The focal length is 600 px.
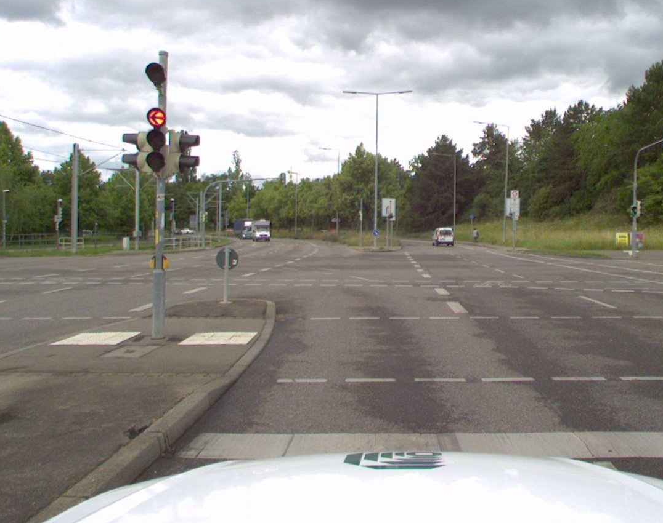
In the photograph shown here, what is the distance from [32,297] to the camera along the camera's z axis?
577 inches

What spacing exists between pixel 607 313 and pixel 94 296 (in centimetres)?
1114

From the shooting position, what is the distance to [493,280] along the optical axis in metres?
17.2

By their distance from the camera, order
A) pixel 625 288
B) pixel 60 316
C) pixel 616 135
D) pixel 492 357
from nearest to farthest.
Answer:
1. pixel 492 357
2. pixel 60 316
3. pixel 625 288
4. pixel 616 135

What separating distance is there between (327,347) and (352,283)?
908cm

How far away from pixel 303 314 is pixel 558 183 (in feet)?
214

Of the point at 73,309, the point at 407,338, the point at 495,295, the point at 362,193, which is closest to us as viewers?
the point at 407,338

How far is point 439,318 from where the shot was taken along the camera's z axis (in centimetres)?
999

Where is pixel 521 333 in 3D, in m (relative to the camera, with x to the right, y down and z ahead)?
(2.73, 1.02, 8.38)

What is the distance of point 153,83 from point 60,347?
3.55m

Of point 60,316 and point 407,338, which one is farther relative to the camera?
point 60,316

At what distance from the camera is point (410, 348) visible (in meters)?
7.69

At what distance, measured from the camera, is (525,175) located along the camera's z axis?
7706 centimetres

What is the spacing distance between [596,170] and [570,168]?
9969mm

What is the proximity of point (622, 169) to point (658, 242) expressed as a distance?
21569 millimetres

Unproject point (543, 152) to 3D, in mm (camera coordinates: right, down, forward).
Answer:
(27813, -13950, 75031)

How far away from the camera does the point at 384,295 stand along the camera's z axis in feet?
44.6

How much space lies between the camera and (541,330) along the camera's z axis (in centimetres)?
857

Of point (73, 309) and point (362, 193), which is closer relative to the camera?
point (73, 309)

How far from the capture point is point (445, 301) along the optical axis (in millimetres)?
12255

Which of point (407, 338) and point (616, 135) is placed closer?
point (407, 338)

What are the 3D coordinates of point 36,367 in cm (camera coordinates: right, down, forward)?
(-318, 112, 692)

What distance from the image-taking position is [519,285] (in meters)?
15.4
